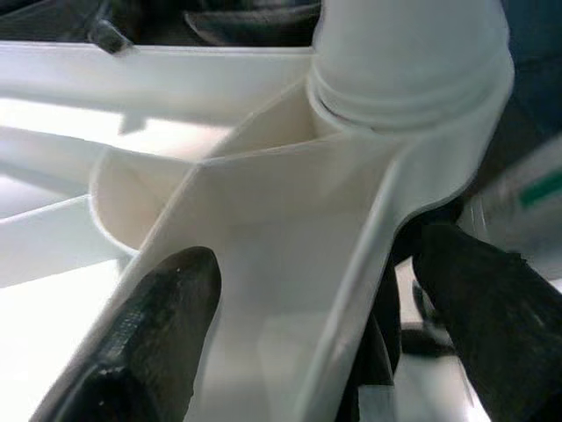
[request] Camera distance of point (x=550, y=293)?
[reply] I'd estimate 6.0 centimeters.
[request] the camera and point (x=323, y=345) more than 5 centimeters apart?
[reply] yes
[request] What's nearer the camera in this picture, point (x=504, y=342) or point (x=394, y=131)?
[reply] Closer: point (x=504, y=342)
